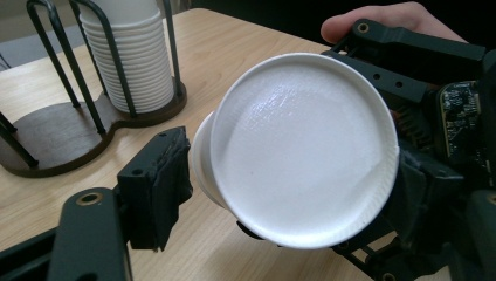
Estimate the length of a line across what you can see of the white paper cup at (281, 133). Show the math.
True size ≈ 5.9 cm
Edges: (228, 90), (378, 212)
Apparent size = √((378 − 228)² + (212 − 90)²) = 193 px
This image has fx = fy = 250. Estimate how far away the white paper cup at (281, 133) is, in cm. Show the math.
Distance from the camera = focal length × true size / apparent size = 250 × 5.9 / 193 = 7.6 cm
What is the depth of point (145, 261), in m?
0.189
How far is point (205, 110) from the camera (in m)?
0.323
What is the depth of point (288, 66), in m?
0.077
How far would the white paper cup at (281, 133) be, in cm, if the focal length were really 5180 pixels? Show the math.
Distance from the camera = focal length × true size / apparent size = 5180 × 5.9 / 193 = 158.4 cm
